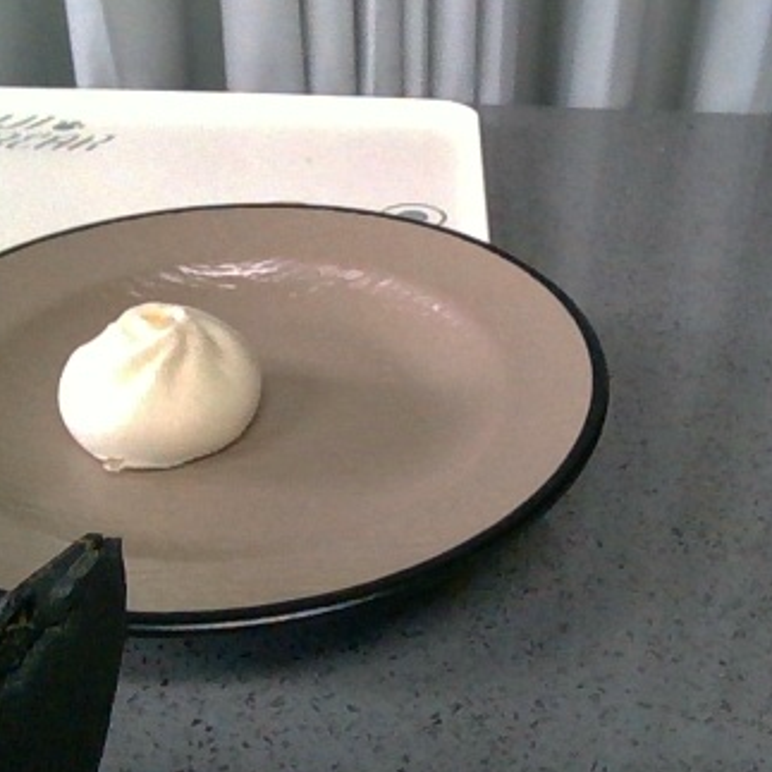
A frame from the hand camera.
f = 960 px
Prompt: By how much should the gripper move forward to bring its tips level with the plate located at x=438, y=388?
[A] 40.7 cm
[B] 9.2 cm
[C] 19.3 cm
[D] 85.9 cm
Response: C

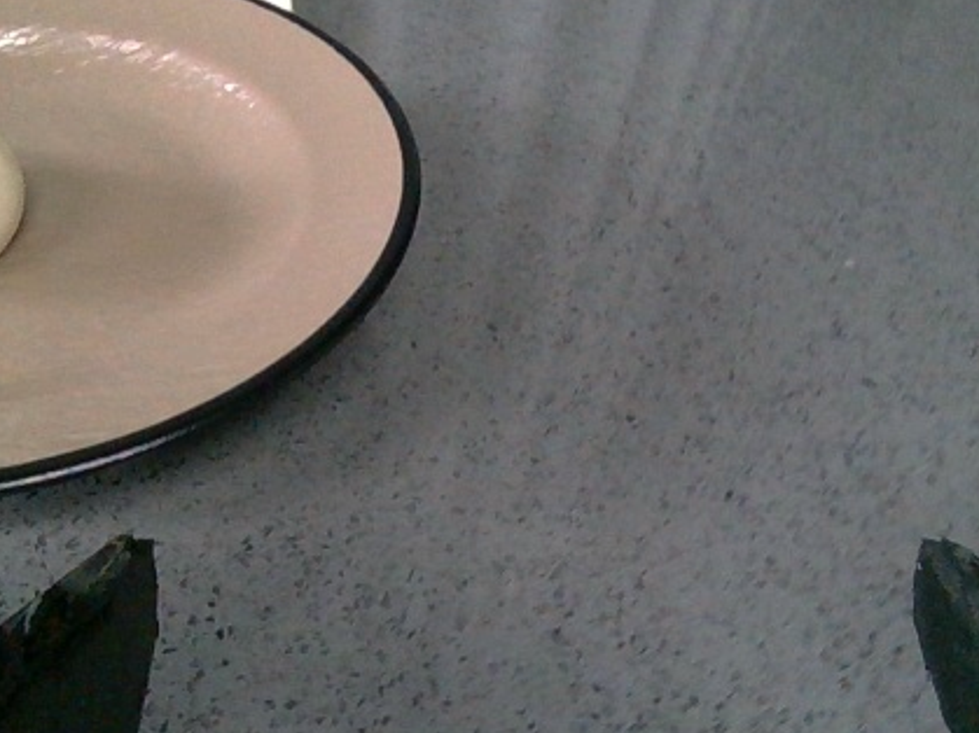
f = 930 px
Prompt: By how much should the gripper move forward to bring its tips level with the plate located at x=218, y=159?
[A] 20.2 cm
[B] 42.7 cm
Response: A

